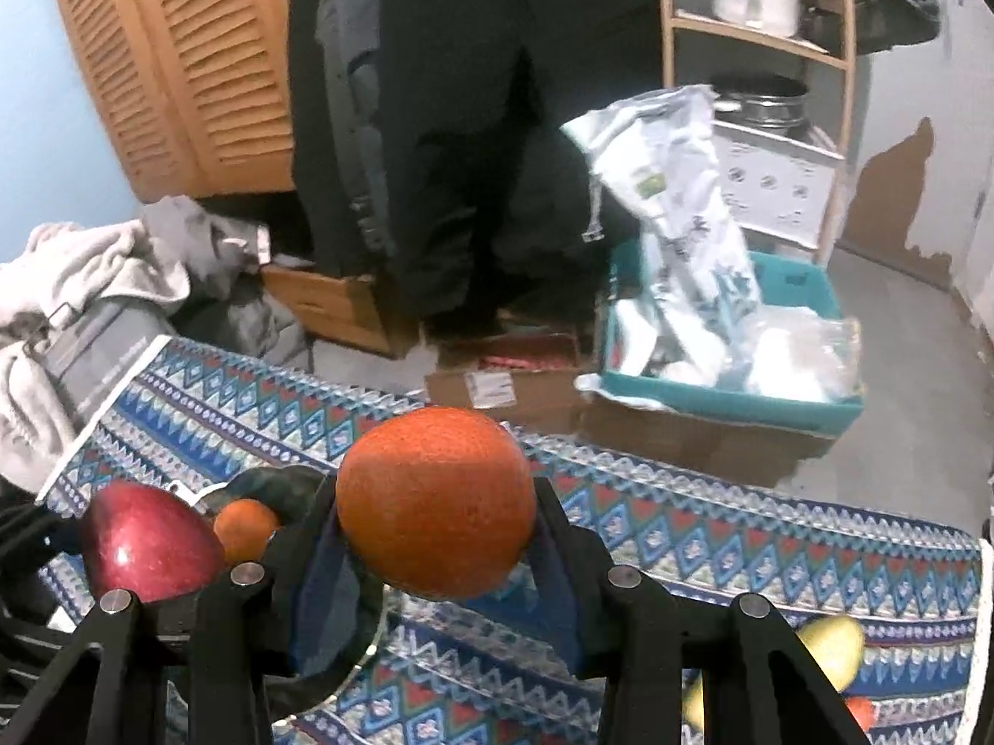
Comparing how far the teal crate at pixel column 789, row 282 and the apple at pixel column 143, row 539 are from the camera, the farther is the teal crate.
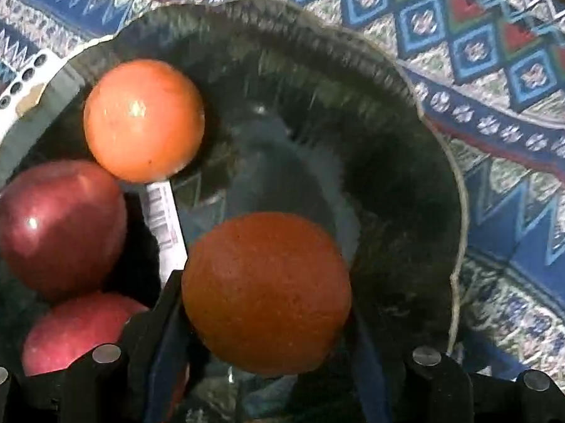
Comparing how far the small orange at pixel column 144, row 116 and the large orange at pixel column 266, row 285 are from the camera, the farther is the small orange.
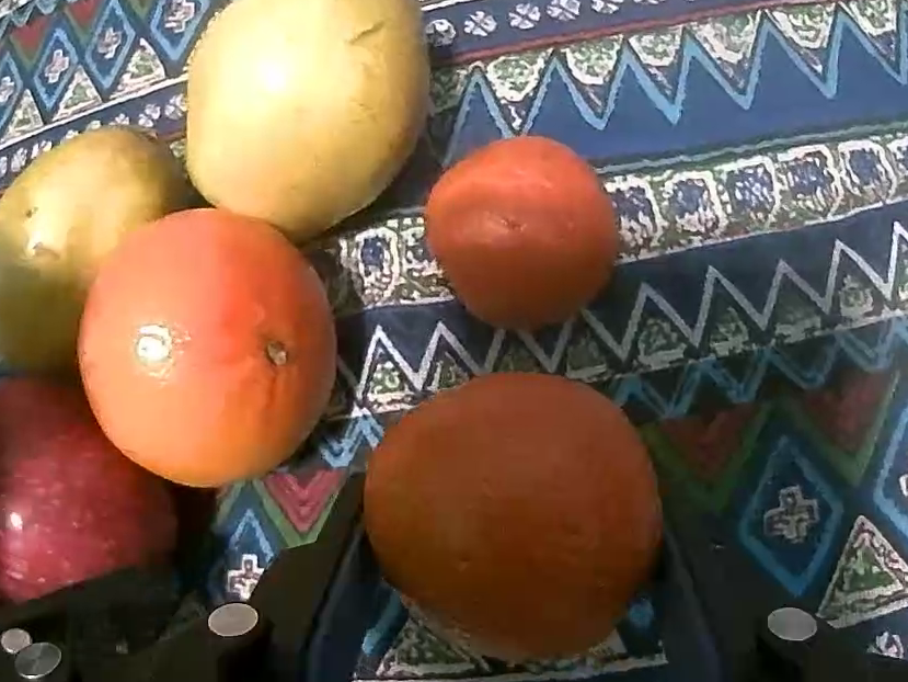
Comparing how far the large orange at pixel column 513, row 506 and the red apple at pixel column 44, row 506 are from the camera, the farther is the red apple.
